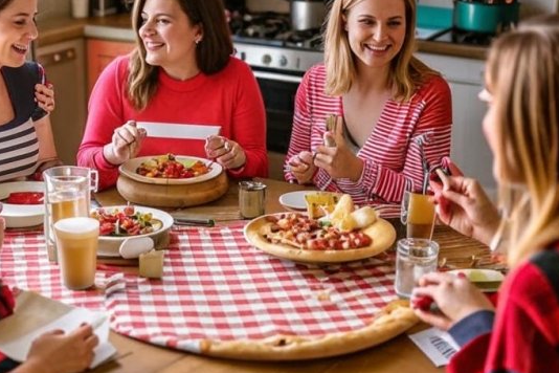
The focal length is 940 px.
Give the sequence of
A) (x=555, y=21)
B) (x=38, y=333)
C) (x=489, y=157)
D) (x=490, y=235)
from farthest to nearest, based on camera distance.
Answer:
1. (x=489, y=157)
2. (x=490, y=235)
3. (x=38, y=333)
4. (x=555, y=21)

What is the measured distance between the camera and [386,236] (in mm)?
2029

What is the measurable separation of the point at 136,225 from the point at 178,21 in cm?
89

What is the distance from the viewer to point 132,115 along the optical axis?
9.05ft

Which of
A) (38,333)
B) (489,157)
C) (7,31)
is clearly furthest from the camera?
(489,157)

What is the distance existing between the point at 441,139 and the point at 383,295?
0.92 m

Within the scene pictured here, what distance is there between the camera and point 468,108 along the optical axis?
3.75m

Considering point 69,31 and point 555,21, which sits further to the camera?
point 69,31

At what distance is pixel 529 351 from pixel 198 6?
175cm

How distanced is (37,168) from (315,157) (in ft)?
2.48

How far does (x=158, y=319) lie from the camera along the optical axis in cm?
168

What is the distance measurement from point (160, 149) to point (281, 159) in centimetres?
141

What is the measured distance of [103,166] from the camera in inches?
101

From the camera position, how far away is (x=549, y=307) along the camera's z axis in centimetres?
126

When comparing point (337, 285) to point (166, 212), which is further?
point (166, 212)

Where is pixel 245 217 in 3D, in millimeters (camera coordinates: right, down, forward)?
(-81, 73, 2242)

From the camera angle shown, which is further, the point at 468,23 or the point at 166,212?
the point at 468,23

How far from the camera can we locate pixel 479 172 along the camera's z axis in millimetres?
3839

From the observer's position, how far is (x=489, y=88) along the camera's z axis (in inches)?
55.1

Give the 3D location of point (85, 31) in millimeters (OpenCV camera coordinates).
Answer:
(-888, -707, 4271)

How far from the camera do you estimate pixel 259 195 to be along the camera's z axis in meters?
2.24

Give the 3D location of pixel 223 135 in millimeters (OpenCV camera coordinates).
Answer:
(-168, -152, 2826)

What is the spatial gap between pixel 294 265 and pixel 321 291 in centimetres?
16
